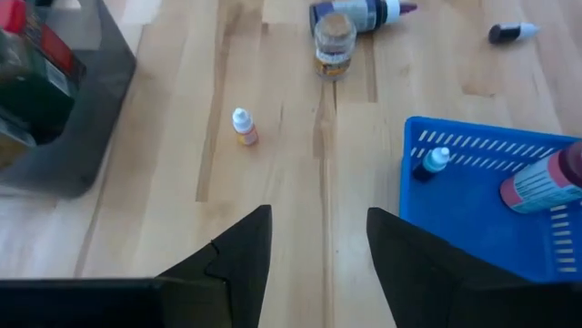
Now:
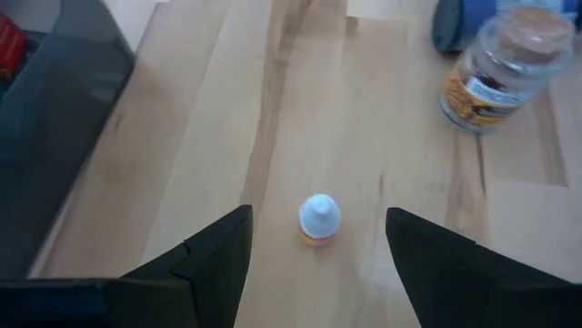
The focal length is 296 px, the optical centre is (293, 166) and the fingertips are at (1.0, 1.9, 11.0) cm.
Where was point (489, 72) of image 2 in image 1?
[322, 46]
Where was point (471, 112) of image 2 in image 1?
[323, 69]
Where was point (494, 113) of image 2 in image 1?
[333, 67]
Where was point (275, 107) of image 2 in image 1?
[222, 79]
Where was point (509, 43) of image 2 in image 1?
[323, 31]
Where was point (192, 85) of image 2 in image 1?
[172, 73]
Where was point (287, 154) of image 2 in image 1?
[230, 103]
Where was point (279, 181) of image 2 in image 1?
[227, 117]
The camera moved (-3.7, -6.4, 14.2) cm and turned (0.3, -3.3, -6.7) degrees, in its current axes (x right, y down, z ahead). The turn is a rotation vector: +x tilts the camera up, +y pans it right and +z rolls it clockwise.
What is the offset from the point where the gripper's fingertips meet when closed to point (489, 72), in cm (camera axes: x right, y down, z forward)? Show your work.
Match in image 1: (322, 46)
Lens distortion: small
Without the rotation = (322, 46) rotated by (-0.3, 3.3, 6.7) degrees = (353, 52)
Parallax in x = 353 − 489 = -136 px
Pixels from centre = 353 − 293 = 60 px
Depth = (focal length × move right − pixels from centre × move ahead) ÷ parallax = (296 × (-3.7) − 60 × 14.2) ÷ (-136) = (-1095.2 − 852) ÷ (-136) = -1947.2 ÷ (-136) = 14.3 cm
Right of the camera = (x − centre x) × depth ÷ focal length = (489 − 293) × 14.3 ÷ 296 = 9.5 cm
Down from the camera = (y − centre y) × depth ÷ focal length = (72 − 166) × 14.3 ÷ 296 = -4.5 cm
From the fingertips = (right, down, depth) − fingertips = (9.5, -4.5, 14.3) − (1.0, 1.9, 11.0) = (8.5, -6.4, 3.3) cm
Would the fingertips close on that exact spot? no
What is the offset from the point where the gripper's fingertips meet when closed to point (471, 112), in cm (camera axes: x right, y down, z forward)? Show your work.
Match in image 1: (323, 69)
Lens distortion: small
Without the rotation = (323, 69) rotated by (-0.3, 3.3, 6.7) degrees = (351, 75)
Parallax in x = 351 − 471 = -120 px
Pixels from centre = 351 − 293 = 58 px
Depth = (focal length × move right − pixels from centre × move ahead) ÷ parallax = (296 × (-3.7) − 58 × 14.2) ÷ (-120) = (-1095.2 − 823.6) ÷ (-120) = -1918.8 ÷ (-120) = 16.0 cm
Right of the camera = (x − centre x) × depth ÷ focal length = (471 − 293) × 16.0 ÷ 296 = 9.6 cm
Down from the camera = (y − centre y) × depth ÷ focal length = (112 − 166) × 16.0 ÷ 296 = -2.9 cm
From the fingertips = (right, down, depth) − fingertips = (9.6, -2.9, 16.0) − (1.0, 1.9, 11.0) = (8.6, -4.8, 5.0) cm
Would the fingertips close on that exact spot? no
